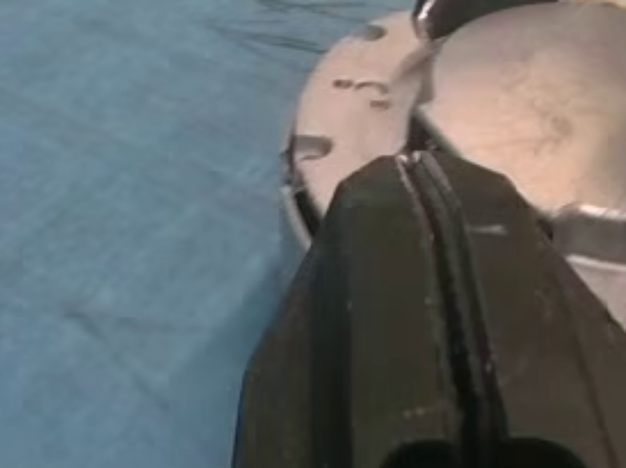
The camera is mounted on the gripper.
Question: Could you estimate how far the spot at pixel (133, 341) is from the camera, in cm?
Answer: 15.5 cm.

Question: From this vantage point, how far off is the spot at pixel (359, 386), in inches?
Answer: 2.5 in.

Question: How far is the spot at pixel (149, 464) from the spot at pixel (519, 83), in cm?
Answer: 8.0 cm.

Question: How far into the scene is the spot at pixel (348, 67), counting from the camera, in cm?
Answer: 14.5 cm.

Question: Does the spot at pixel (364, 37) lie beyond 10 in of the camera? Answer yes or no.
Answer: No.

